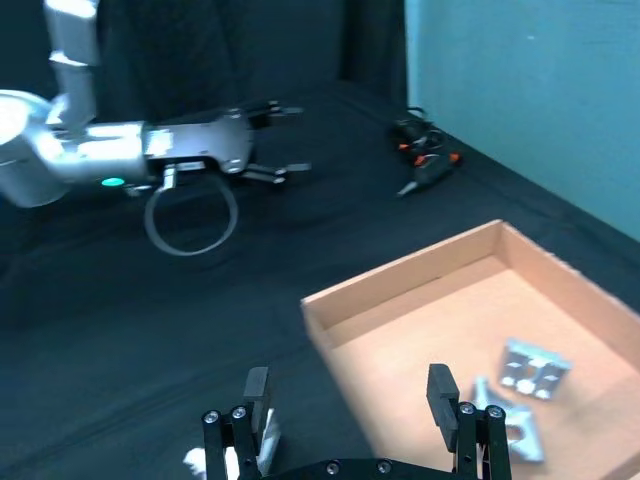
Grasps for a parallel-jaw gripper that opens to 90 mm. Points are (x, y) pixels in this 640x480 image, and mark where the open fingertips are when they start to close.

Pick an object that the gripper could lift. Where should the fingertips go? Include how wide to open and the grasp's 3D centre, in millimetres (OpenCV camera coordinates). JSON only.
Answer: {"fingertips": [[467, 353], [595, 408]], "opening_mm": 82, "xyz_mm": [142, 94, 268]}

